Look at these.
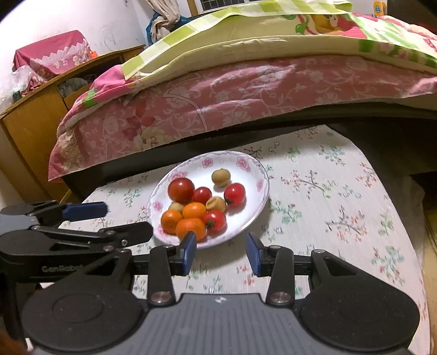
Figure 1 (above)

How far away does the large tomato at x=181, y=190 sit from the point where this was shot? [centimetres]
~29.3 cm

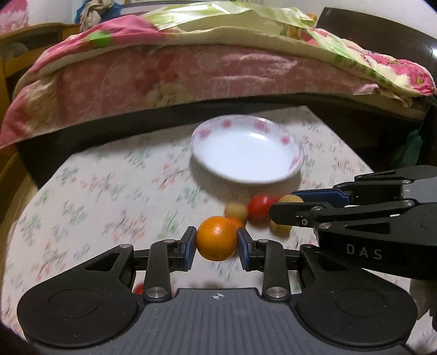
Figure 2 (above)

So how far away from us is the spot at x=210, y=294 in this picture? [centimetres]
~6.1 cm

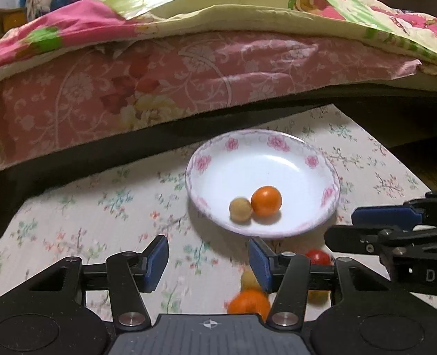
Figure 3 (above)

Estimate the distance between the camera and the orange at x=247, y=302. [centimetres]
~19.0 cm

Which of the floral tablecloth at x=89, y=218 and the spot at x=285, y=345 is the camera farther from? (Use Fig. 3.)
The floral tablecloth at x=89, y=218

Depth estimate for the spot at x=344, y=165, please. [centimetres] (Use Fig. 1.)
~27.9 cm

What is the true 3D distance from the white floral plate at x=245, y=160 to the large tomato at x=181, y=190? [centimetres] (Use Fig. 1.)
~10.9 cm

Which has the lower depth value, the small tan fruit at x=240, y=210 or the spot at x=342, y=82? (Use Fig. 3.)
The small tan fruit at x=240, y=210

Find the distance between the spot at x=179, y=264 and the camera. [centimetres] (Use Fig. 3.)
~24.7 cm

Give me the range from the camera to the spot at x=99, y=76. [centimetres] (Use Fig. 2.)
~28.4 cm

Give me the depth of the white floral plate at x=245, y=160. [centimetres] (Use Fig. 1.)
~31.3 cm

